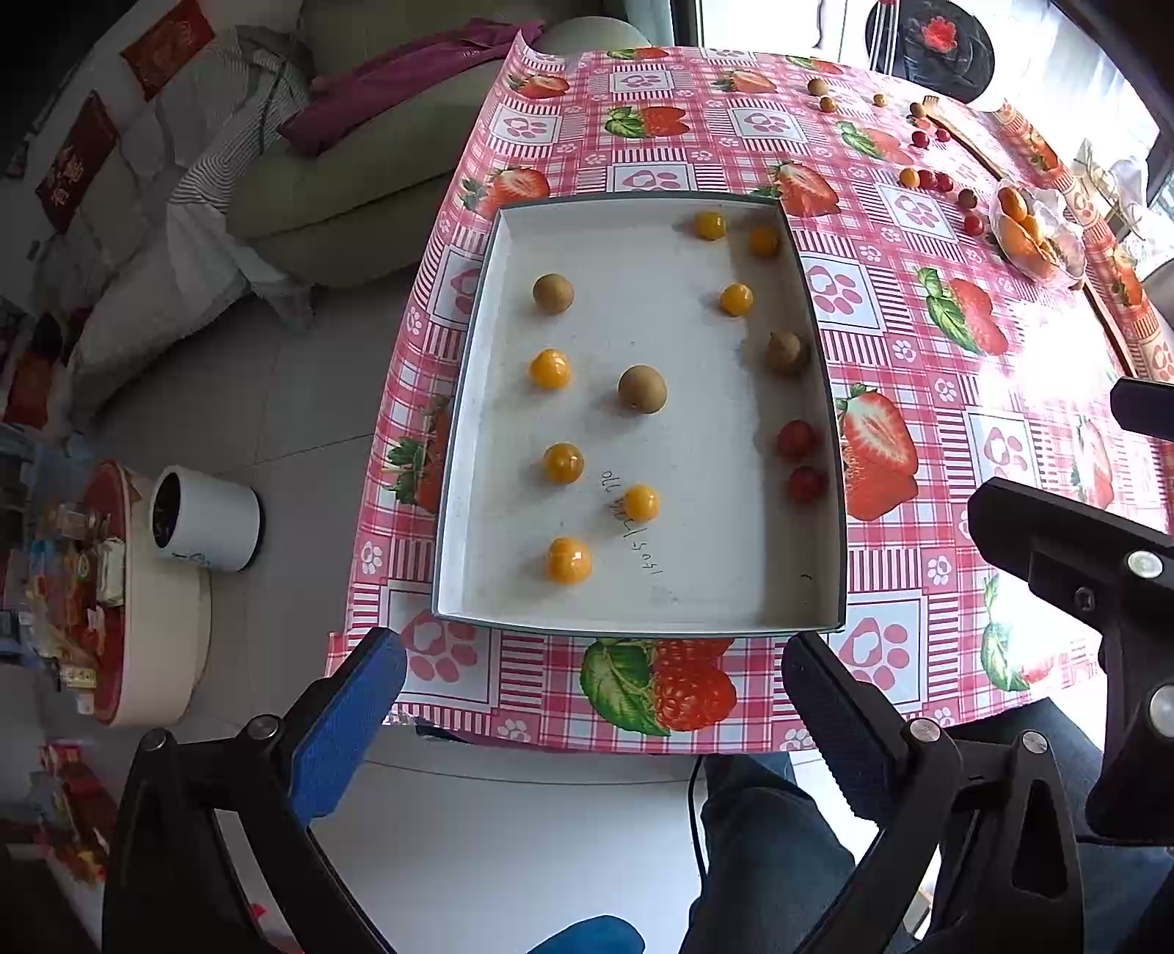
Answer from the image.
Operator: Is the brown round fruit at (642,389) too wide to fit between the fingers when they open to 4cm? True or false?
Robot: false
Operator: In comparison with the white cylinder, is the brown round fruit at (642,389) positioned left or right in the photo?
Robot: right
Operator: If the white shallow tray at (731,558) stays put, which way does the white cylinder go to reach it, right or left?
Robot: right
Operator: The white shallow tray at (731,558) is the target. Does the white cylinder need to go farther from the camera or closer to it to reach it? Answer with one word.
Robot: closer
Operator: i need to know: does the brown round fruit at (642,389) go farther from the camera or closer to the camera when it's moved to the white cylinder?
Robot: farther
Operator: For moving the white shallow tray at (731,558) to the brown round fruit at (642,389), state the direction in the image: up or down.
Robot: up
